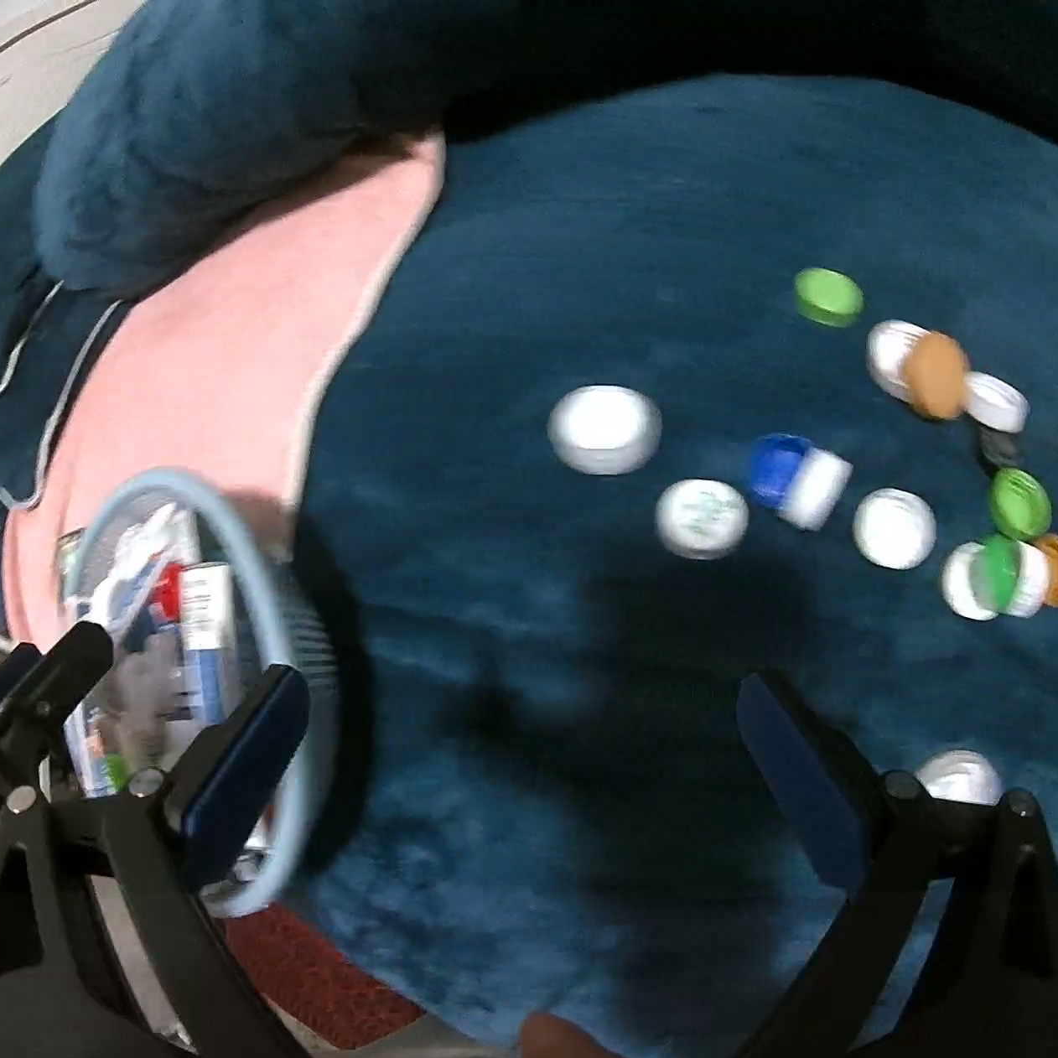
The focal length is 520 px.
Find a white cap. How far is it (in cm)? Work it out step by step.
Position in the image: (604, 429)
Endpoints: (604, 386), (604, 474)
Size in pixels = 474 − 386 = 88 px
Real size ≈ 3.9 cm
Depth = focal length × real size ÷ size in pixels = 520 × 3.9 ÷ 88 = 23.0 cm
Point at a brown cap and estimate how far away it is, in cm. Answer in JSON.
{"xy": [935, 369], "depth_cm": 15.9}
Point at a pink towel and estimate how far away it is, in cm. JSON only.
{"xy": [213, 376], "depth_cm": 36.2}
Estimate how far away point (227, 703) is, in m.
0.189
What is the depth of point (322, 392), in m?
0.304
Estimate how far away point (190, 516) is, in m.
0.238
